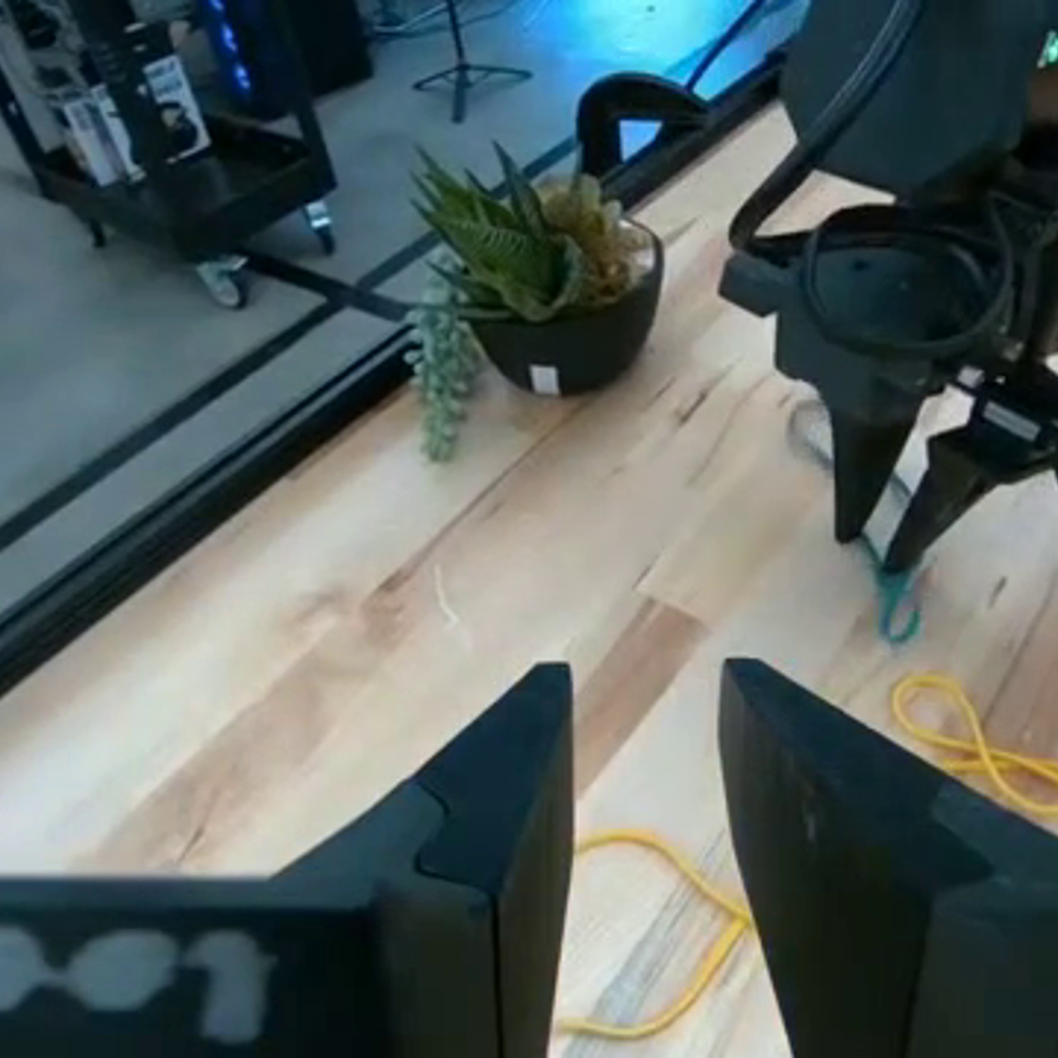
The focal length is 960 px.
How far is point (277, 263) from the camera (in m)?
2.488
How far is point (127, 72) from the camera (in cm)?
204.3
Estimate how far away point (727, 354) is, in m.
0.490
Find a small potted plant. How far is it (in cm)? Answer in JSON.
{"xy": [539, 307], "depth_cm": 42.1}
